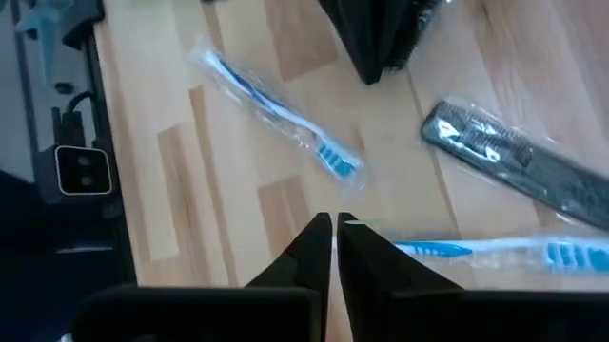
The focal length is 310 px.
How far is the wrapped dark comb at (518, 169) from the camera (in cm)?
18.3
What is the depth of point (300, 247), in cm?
7.7
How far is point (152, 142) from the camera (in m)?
0.28
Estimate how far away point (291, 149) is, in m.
0.24
